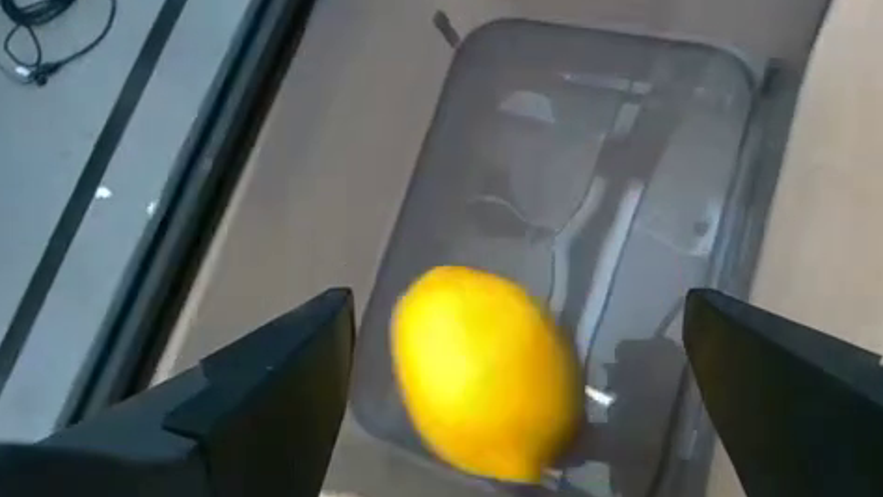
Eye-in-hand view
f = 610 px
Which of the image's two halves, right or left, should you print if you want the part of the dark grey basket at (617,159) in the print?
right
With x growing to the right, is centre_x minus the dark grey basket at (617,159)'s x greater than zero?
no
